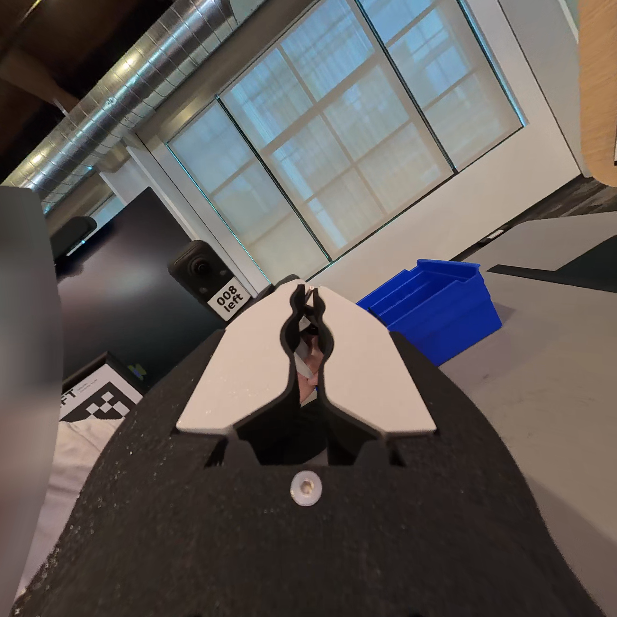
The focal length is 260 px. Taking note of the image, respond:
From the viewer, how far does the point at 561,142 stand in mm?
2486

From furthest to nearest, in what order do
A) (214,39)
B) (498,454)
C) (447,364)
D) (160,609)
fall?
(214,39) > (447,364) > (498,454) > (160,609)

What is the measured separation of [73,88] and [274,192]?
6.117 feet

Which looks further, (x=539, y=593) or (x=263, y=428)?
(x=263, y=428)

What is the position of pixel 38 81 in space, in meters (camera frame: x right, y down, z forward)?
(-1.988, -1.673, 1.905)

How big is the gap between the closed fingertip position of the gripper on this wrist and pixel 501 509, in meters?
0.111

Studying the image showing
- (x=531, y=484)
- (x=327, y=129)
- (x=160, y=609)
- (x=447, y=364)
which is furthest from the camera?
(x=327, y=129)

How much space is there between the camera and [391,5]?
7.875ft

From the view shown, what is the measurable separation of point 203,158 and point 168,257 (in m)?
1.710

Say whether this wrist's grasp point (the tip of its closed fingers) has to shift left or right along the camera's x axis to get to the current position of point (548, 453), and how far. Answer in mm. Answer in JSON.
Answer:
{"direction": "right", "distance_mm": 199}

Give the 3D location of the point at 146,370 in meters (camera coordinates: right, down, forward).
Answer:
(-1.113, 0.428, 1.780)

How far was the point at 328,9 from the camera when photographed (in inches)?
95.51

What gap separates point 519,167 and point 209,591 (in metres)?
3.571

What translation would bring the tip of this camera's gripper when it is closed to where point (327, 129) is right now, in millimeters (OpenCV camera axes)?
(200, -1825, 2509)

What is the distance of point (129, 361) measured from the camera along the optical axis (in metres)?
1.760

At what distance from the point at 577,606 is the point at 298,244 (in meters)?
2.966

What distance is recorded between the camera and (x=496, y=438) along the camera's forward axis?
62 mm

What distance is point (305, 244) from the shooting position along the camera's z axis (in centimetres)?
289.9

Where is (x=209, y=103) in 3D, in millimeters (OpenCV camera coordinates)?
(-1006, -2078, 2626)

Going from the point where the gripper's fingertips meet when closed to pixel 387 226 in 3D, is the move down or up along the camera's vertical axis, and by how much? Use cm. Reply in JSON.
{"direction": "up", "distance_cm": 85.8}

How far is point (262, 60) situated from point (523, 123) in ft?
8.591

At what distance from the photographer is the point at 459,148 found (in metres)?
2.616

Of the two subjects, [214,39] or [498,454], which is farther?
[214,39]

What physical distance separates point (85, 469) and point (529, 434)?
0.486 meters

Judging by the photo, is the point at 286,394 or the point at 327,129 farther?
the point at 327,129

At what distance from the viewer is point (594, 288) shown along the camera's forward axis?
1.072 feet

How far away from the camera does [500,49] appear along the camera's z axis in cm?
235.7
